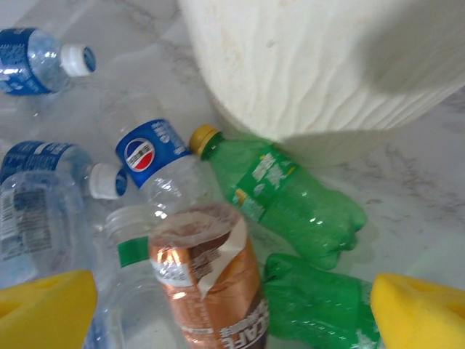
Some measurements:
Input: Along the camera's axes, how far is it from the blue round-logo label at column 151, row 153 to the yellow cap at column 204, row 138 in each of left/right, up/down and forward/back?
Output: Right 1.7 inches, up 0.6 inches and forward 0.6 inches
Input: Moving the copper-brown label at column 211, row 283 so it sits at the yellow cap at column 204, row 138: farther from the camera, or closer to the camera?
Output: Farther
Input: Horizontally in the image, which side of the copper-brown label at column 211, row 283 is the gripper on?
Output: Right
